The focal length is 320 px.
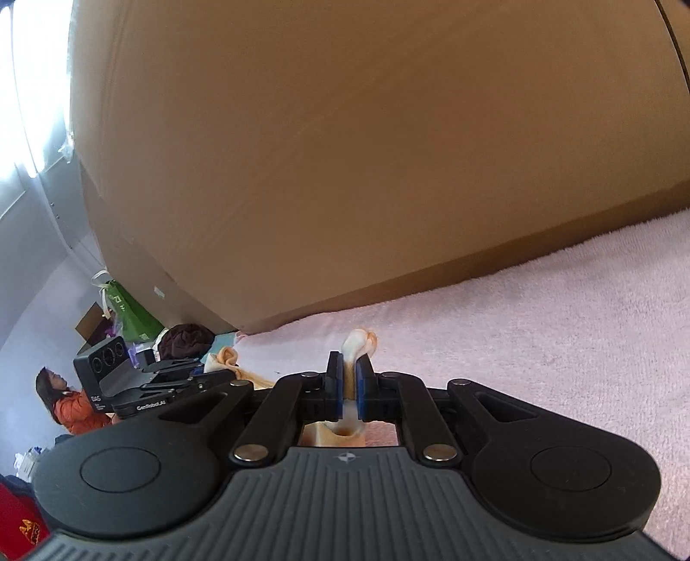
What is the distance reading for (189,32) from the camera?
0.169 m

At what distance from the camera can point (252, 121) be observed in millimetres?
222

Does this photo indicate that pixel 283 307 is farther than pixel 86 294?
No

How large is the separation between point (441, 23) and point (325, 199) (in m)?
0.170

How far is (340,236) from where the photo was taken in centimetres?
29.2

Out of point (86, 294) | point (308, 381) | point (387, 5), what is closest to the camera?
point (308, 381)

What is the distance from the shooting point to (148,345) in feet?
4.032

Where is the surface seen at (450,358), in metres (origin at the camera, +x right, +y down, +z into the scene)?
(0.066, 0.050, 0.196)

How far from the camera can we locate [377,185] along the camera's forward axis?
0.233 m

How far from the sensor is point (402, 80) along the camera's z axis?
0.158 meters

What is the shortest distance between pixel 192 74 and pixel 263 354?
0.365 m

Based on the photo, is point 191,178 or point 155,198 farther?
point 155,198

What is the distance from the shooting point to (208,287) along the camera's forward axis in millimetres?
511

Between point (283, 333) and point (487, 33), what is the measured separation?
0.415 metres

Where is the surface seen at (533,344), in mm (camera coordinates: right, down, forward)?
(102, 36, 154)

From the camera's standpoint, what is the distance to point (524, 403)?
7.2cm

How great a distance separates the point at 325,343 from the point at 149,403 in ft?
0.674
